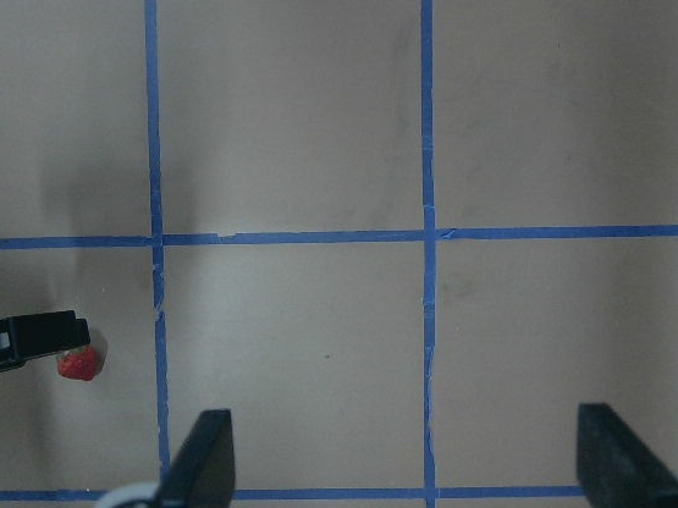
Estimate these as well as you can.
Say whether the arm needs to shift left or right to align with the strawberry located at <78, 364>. I'd say left.
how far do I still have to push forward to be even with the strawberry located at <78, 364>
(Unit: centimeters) About 31.4 cm, forward only.
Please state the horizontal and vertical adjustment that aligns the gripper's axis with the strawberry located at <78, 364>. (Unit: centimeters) It's 25.6 cm left and 10.3 cm down.
